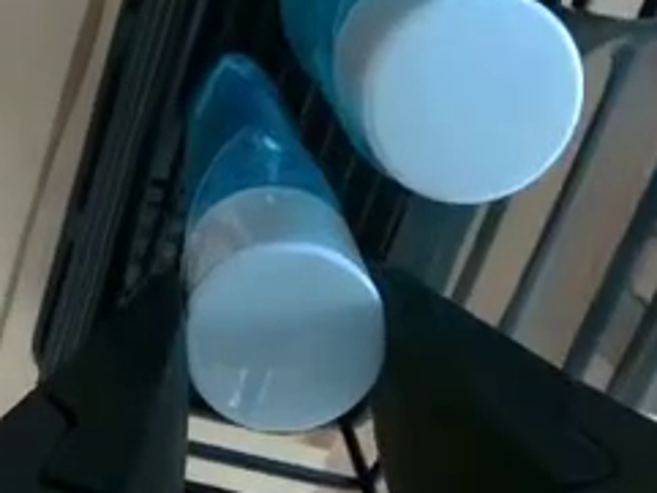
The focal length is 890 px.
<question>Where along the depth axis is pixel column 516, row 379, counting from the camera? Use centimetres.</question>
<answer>8.2 centimetres, roughly.</answer>
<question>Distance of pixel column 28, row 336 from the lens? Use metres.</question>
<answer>About 0.202 metres from the camera.</answer>
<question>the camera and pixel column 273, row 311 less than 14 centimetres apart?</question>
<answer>Yes</answer>
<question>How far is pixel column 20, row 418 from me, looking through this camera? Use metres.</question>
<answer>0.069 metres.</answer>
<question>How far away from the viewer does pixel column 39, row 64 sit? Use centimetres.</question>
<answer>I'd say 17.8 centimetres.</answer>
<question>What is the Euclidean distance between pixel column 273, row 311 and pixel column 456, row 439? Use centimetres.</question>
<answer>The distance is about 2.2 centimetres.</answer>
